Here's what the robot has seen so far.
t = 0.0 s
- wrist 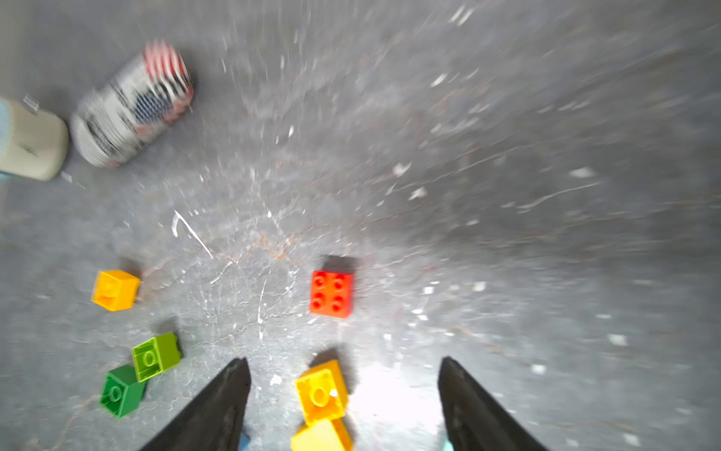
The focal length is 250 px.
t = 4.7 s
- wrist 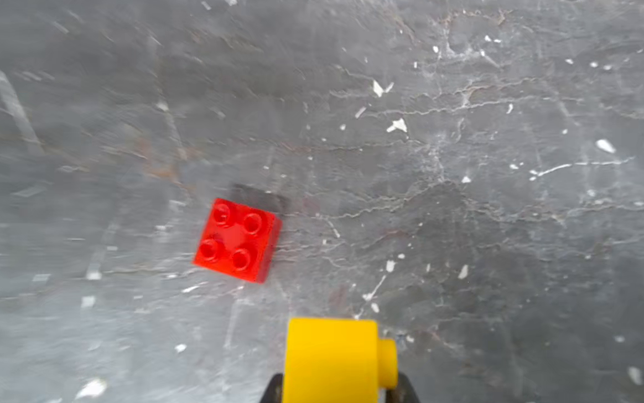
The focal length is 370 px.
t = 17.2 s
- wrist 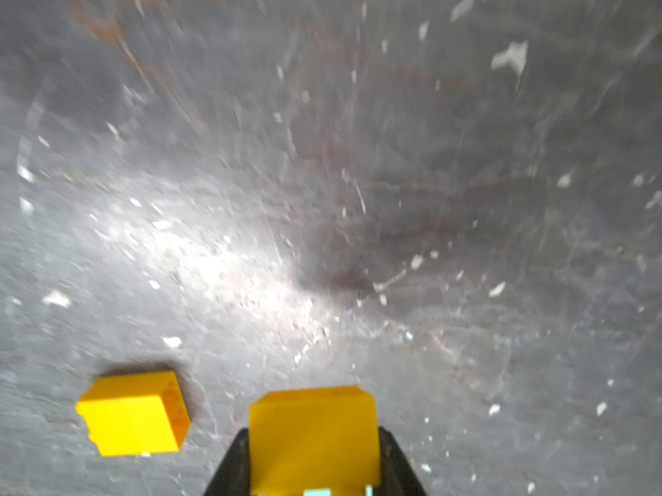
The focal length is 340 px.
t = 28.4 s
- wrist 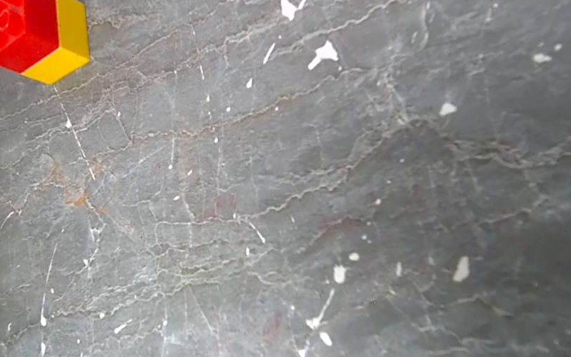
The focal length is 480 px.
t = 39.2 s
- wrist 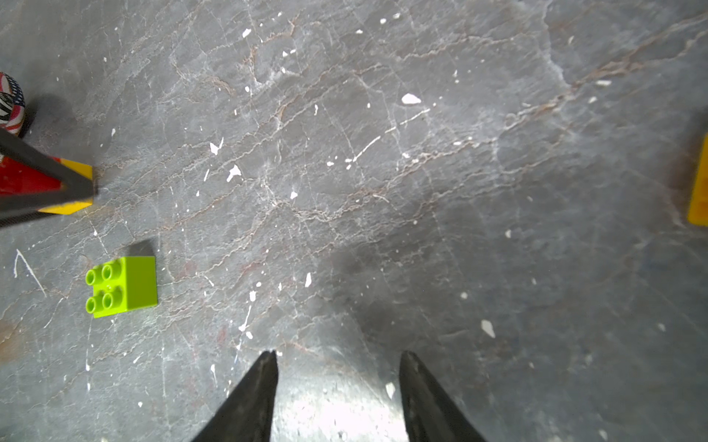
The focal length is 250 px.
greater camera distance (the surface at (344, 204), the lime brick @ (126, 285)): The lime brick @ (126, 285)
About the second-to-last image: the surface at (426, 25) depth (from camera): 0.162 m
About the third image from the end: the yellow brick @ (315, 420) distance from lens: 0.085 m
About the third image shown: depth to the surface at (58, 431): 0.169 m
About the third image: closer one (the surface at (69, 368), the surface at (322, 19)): The surface at (322, 19)
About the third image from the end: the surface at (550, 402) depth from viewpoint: 0.165 m
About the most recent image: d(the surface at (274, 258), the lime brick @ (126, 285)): 0.096 m
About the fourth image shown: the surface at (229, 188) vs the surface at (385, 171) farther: The surface at (229, 188)
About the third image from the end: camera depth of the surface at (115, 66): 0.113 m
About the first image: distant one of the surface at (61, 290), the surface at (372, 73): The surface at (61, 290)
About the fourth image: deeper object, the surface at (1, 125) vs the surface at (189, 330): The surface at (1, 125)
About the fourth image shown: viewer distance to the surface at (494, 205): 0.148 m
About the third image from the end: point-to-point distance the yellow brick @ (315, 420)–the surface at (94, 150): 0.119 m
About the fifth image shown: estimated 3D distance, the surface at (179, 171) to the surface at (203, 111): 0.042 m
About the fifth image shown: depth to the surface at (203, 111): 0.172 m
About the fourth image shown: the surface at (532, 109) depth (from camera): 0.147 m
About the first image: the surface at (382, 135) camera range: 0.221 m
